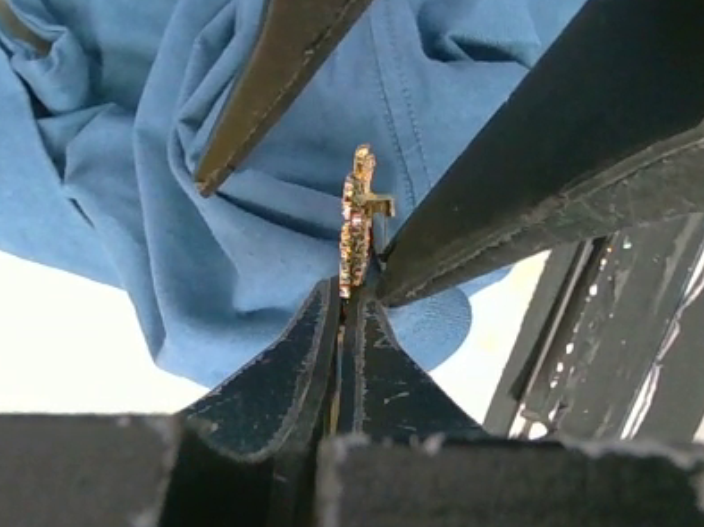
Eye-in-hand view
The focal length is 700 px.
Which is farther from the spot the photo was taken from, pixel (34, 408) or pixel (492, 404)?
pixel (492, 404)
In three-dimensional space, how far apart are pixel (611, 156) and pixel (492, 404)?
~34.3 centimeters
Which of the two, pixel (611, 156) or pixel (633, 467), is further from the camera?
pixel (611, 156)
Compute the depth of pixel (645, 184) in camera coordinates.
~9.6 centimeters
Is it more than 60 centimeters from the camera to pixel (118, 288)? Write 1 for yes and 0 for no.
0
